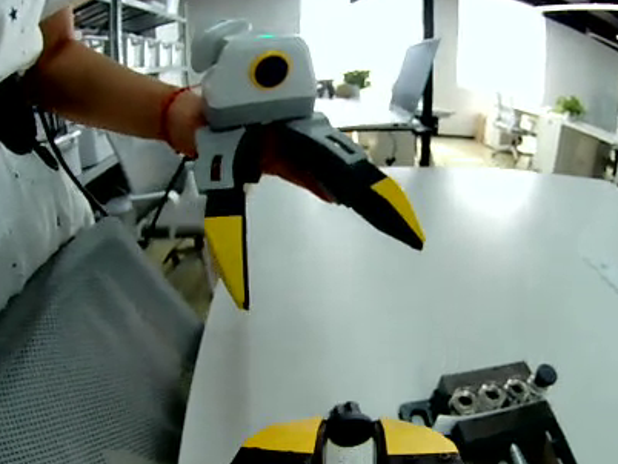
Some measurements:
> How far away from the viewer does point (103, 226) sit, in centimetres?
~27.3 centimetres
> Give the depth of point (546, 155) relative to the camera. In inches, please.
~118.4 inches
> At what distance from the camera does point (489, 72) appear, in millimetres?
~3742 millimetres
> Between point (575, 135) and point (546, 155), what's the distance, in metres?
~0.468 metres
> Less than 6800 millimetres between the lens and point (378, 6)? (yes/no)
yes
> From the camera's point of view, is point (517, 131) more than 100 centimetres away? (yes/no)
yes
